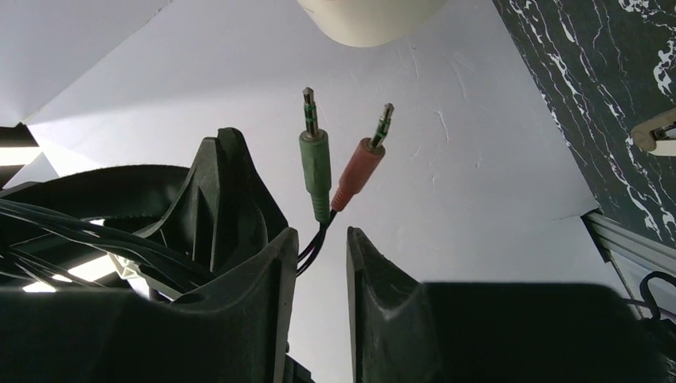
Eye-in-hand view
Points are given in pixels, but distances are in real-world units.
Query: need distance the spot at pixel column 255, row 127 to the spot at pixel column 236, row 125
Result: 41 mm
Query: Work out how far the spot at pixel column 263, row 282 is from the camera's viewpoint.
Result: 90 mm
Query: Work out how far the spot at pixel column 548, row 40 is from the spot at pixel column 432, row 149.
Result: 251 mm
Query: Estimate depth: the spot at pixel column 548, row 40.
Result: 435 mm
